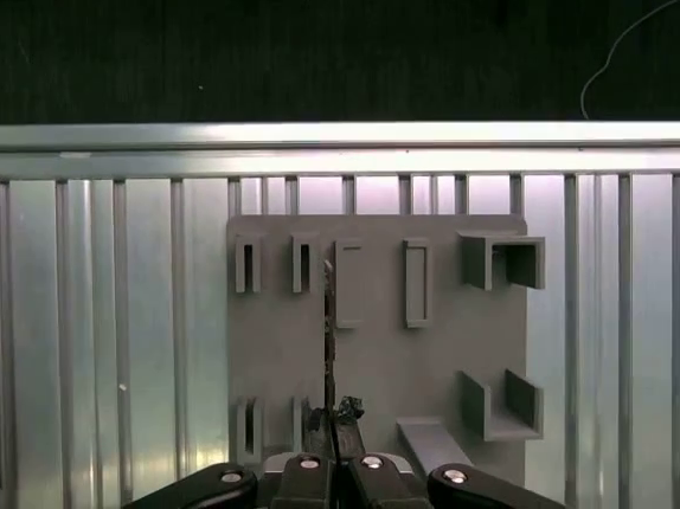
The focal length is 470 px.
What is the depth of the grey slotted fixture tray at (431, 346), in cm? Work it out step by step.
Real size ≈ 20.4 cm
Opposite edges: (229, 347), (525, 347)
Size in the image = 525 − 229 = 296 px
Distance = focal length × real size / size in the image = 470 × 20.4 / 296 = 32.4 cm
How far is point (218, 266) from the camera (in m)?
0.32
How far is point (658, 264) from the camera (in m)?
0.34
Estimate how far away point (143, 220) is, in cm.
32.2
